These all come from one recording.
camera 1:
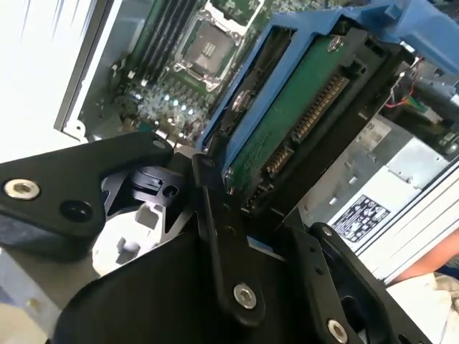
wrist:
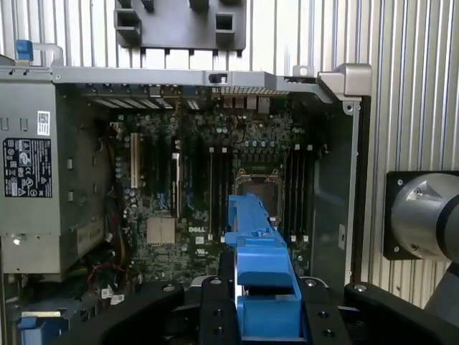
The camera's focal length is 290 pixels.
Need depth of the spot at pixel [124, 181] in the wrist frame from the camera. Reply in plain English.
Somewhere near 18.2 in.
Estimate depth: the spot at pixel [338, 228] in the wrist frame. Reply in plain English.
15.1 in.
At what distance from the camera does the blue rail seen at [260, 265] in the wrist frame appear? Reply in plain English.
4.3 in.
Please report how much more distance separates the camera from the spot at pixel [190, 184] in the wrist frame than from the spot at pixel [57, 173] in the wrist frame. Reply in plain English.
The spot at pixel [190, 184] in the wrist frame is farther by 6.2 in.
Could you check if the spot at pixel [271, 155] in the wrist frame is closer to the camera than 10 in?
No
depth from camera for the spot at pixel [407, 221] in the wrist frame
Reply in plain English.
19.1 in.
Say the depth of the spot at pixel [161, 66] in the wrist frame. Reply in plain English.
The spot at pixel [161, 66] in the wrist frame sits about 18.3 in away.
